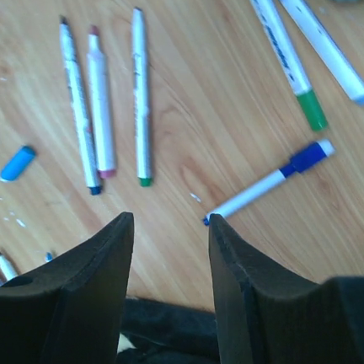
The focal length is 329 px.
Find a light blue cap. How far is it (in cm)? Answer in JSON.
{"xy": [17, 163], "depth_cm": 26.0}
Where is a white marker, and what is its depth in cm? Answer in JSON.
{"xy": [255, 191], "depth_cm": 25.0}
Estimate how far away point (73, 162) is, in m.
0.265
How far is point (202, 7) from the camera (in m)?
0.233
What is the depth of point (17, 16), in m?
0.245
